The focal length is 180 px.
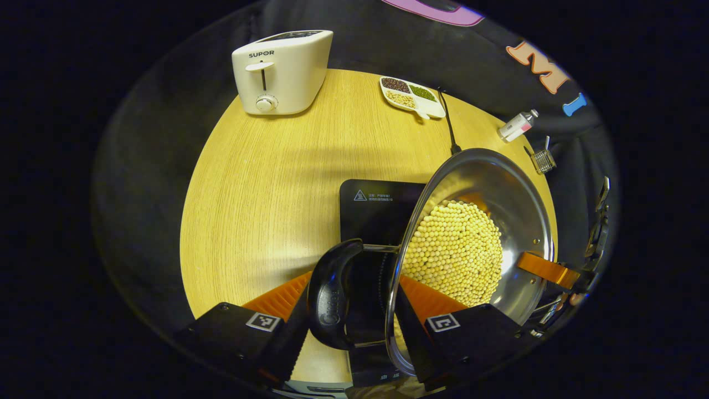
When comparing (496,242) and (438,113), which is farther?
(438,113)

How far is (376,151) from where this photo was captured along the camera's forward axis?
10.20 inches

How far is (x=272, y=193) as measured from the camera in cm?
20.4

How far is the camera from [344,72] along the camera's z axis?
13.80 inches

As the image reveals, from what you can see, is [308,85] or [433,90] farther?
[433,90]

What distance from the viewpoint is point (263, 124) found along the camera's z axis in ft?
0.783

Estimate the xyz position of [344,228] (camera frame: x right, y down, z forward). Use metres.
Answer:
(-0.009, 0.028, 0.168)

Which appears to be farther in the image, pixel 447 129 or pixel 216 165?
pixel 447 129

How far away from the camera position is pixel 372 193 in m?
0.183

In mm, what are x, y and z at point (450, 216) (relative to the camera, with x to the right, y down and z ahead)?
(110, 18, 181)

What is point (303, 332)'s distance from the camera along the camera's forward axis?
7.4cm

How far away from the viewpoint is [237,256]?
0.547ft

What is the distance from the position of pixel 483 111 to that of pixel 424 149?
1.630 ft

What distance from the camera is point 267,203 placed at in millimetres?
198

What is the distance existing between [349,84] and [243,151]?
292 mm

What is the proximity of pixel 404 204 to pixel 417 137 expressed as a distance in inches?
7.36

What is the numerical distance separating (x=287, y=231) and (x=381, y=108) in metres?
0.305
